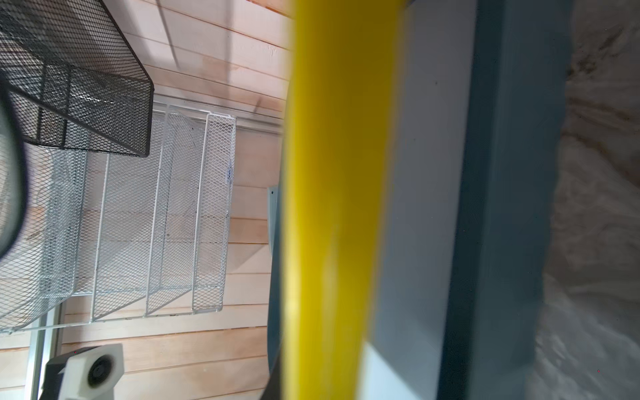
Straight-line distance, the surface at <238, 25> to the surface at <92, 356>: 34 cm.
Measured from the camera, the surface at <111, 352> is 19 cm away.
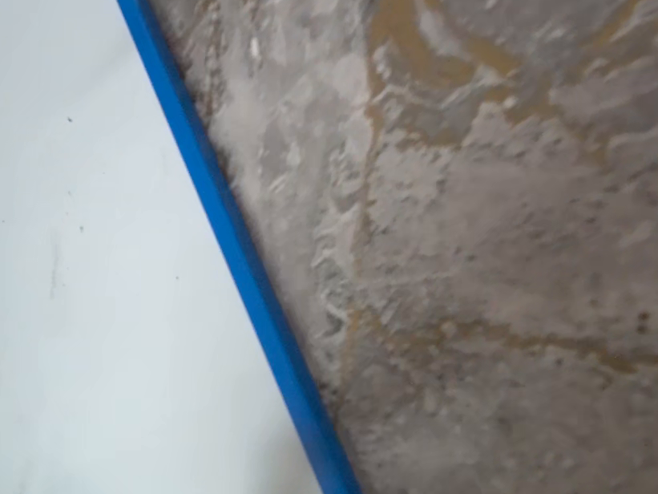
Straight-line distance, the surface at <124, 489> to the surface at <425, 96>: 12 cm.
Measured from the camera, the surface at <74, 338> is 15 cm away.
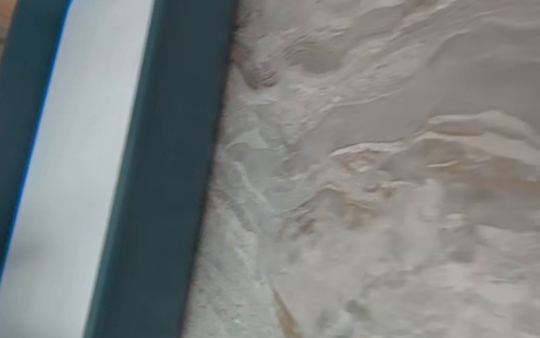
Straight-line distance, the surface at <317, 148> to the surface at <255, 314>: 9 cm.
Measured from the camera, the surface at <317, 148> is 26 cm away.
